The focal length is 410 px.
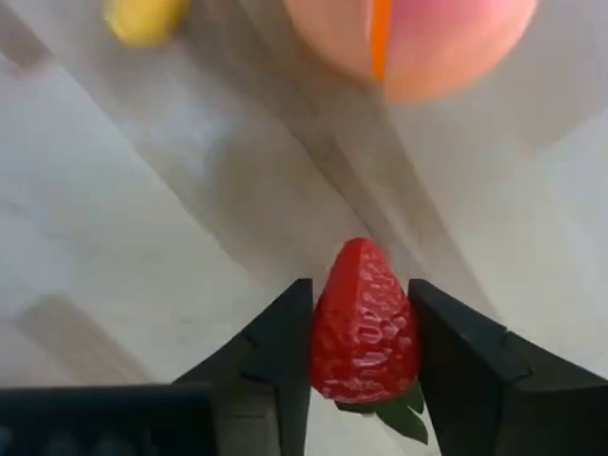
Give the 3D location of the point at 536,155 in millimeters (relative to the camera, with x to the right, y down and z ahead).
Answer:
(70, -22, 120)

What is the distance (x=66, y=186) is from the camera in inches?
4.58

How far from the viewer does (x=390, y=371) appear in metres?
0.09

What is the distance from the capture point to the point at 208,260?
0.12 metres

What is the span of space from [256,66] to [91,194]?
57 mm

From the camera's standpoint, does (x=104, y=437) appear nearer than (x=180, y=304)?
Yes

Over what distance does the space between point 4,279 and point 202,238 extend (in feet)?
0.19

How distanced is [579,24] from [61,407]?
14.1 centimetres

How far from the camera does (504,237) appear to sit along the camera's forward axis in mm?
128

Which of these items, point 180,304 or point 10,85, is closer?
point 10,85

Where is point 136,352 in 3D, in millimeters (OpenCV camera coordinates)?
(-53, 39, 134)

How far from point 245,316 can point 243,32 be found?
82 millimetres

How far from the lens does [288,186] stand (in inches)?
4.70

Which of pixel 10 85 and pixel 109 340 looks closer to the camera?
pixel 10 85

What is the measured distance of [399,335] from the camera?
0.09 m

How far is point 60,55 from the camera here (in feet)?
0.35

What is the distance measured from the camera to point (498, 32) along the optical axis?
2.80 inches

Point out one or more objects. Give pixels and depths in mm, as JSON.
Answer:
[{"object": "pink-peach fruit", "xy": [409, 38], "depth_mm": 69}, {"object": "small red strawberry", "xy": [362, 323], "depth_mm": 88}]
